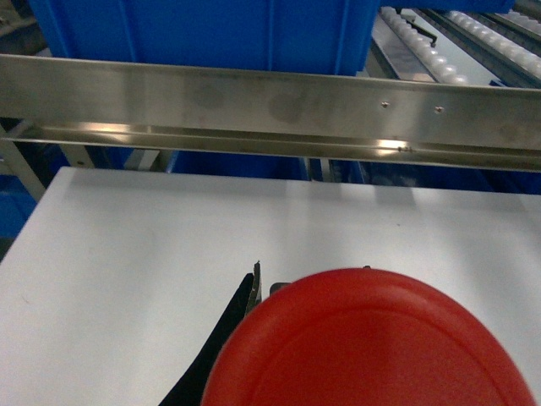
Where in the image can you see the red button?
[372, 347]

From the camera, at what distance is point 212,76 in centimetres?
32.7

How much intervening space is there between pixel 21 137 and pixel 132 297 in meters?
0.238

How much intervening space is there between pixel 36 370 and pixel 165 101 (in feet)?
0.942

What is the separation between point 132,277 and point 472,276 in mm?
399

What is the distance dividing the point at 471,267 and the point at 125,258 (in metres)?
0.416

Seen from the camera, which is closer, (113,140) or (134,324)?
(134,324)

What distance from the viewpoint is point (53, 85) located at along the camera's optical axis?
336mm

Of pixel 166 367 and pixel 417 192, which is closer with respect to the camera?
pixel 166 367

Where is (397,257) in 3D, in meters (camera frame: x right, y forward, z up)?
(0.149, 0.416, -0.058)

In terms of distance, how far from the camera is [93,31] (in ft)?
1.025

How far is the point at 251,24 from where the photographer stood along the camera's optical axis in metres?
0.307

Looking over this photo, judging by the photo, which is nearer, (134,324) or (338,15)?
(338,15)

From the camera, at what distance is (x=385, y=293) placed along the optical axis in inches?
3.33

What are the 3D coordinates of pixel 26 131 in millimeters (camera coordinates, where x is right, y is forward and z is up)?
(-294, 398, 93)

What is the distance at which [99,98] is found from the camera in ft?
1.134

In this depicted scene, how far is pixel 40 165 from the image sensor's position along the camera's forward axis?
0.611 metres

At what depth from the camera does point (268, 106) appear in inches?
13.76
